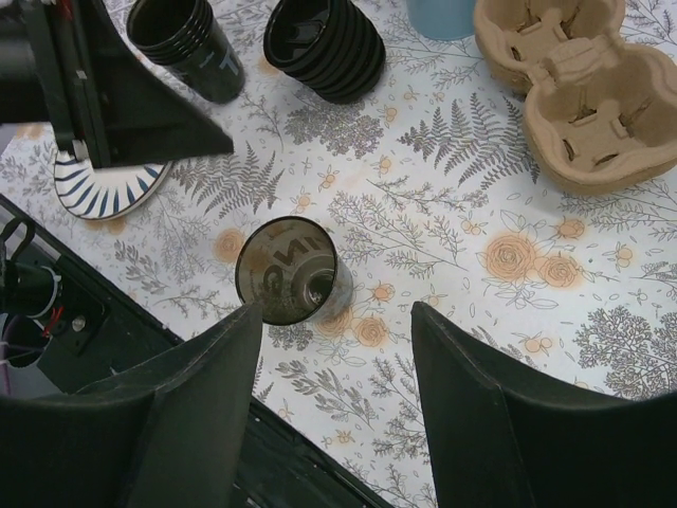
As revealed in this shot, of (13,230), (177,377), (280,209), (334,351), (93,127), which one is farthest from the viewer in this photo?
(13,230)

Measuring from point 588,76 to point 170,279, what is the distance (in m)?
0.45

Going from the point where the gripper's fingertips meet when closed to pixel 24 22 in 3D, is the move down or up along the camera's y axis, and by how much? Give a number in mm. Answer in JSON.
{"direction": "up", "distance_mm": 147}

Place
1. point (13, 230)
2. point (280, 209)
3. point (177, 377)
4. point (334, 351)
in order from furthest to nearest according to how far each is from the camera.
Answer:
point (13, 230)
point (280, 209)
point (334, 351)
point (177, 377)

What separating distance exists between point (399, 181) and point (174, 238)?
273 mm

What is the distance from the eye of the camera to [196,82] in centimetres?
47.2

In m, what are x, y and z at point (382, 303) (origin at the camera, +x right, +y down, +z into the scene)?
(0.041, 0.042, 0.393)

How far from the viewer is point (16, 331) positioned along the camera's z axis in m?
0.54

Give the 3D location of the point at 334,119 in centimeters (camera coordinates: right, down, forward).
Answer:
(-0.5, -15.5, 46.3)

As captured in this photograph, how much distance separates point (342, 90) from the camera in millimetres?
431

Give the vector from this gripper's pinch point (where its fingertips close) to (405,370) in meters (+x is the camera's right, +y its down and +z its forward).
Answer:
(0.061, 0.081, 0.222)

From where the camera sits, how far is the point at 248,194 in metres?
0.47

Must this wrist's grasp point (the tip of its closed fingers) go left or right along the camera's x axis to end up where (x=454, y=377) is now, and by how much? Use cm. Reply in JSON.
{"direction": "right", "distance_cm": 2.7}

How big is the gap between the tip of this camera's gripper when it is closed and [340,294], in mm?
204

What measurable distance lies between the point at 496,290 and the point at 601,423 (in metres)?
0.34

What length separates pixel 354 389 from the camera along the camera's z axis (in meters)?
0.38

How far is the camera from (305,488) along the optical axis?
0.38 metres

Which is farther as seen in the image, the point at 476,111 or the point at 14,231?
the point at 14,231

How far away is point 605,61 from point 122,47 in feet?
1.13

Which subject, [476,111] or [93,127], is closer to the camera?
[93,127]

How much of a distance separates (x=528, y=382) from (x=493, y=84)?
1.334 ft

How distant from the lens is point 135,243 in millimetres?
510

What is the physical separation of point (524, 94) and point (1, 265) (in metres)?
0.58

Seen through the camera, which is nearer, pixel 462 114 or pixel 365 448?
pixel 365 448

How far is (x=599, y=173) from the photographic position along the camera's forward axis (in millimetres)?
299

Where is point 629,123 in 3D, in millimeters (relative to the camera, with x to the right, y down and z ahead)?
(236, -110, 334)

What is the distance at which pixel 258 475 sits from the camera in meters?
0.39
